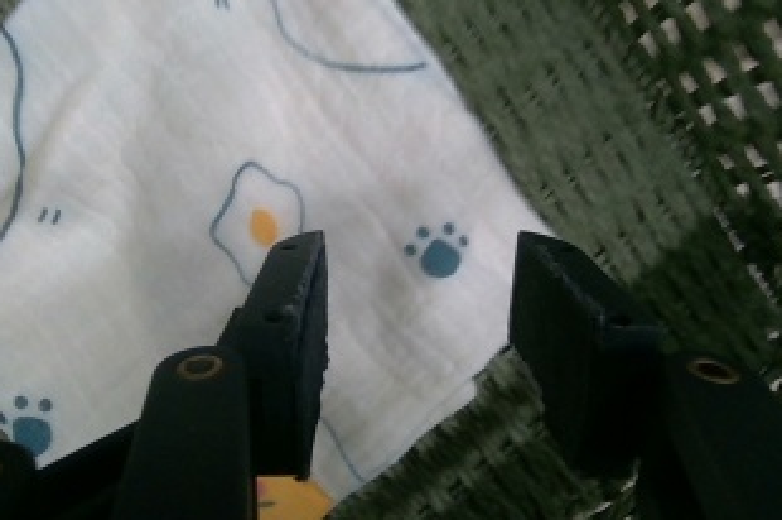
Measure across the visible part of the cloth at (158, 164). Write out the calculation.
True span ≈ 15.1 cm
Edges: (15, 13), (417, 438)
Span in the image = sqrt((417 - 15)^2 + (438 - 13)^2) = 585 px
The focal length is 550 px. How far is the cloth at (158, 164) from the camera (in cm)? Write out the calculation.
Depth = focal length * true span / span in the image = 550 * 15.1 / 585 = 14.2 cm
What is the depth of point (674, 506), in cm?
6.2
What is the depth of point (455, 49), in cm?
16.9
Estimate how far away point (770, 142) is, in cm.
14.9
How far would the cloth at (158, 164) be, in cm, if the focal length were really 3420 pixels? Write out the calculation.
Depth = focal length * true span / span in the image = 3420 * 15.1 / 585 = 88.3 cm
